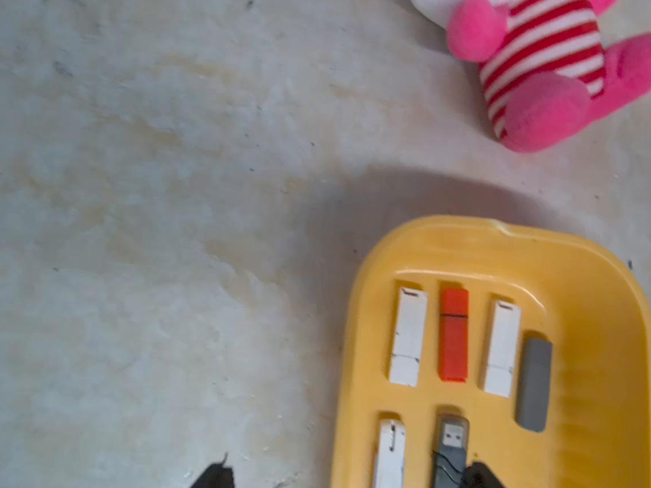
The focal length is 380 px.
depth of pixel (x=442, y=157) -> About 26.6 cm.
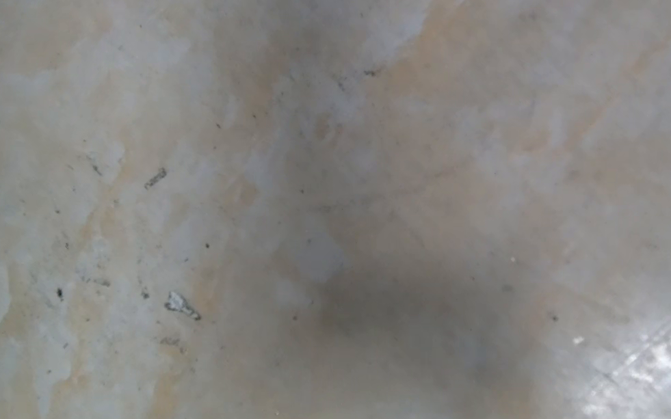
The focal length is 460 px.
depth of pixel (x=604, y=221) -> About 10.3 cm.
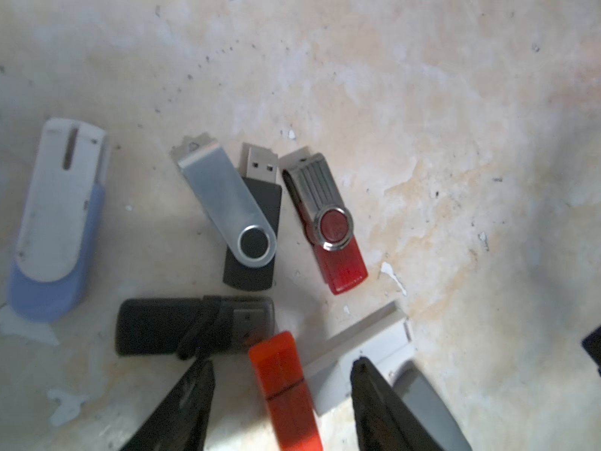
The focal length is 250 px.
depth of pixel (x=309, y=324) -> About 10.6 cm.
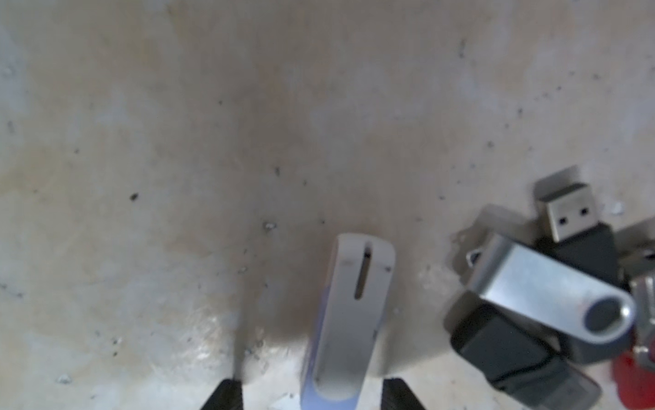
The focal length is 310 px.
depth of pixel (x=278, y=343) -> About 9.6 cm.
